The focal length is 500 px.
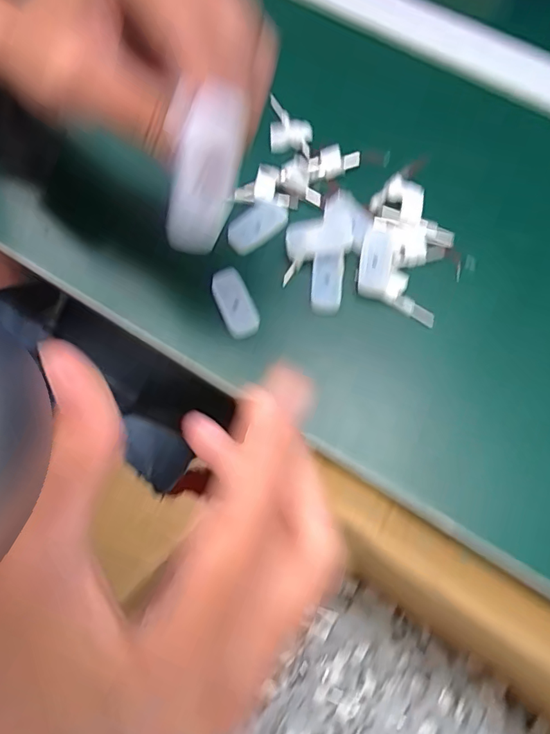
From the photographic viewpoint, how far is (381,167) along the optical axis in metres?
0.367

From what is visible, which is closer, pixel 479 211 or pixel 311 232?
pixel 311 232

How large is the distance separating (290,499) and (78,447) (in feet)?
0.211

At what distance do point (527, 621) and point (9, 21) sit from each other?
0.397 metres

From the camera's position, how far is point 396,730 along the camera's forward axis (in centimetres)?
60.0

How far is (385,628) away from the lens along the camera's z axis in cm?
64.2

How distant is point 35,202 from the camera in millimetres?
376

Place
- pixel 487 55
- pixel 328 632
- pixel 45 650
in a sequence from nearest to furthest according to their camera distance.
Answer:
pixel 45 650, pixel 487 55, pixel 328 632

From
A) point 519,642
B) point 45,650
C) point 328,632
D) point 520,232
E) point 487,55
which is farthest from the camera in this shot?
point 328,632

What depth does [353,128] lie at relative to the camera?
554mm

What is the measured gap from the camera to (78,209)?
37.0 centimetres

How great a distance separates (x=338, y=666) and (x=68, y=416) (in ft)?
2.031

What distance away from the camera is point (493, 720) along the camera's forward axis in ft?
1.967

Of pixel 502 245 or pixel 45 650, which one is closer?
pixel 45 650

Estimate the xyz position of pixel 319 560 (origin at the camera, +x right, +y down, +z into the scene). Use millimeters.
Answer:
(13, 56, 144)

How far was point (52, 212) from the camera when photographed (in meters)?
0.377

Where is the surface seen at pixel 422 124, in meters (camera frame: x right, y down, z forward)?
(0.147, -0.242, 0.494)

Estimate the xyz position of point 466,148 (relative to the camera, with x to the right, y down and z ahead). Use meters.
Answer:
(0.187, -0.214, 0.484)

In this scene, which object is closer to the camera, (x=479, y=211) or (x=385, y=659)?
(x=479, y=211)

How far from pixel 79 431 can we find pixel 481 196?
20.50 inches

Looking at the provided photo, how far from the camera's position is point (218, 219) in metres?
0.190

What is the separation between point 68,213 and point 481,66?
383 millimetres

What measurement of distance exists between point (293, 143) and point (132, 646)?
1.146 ft
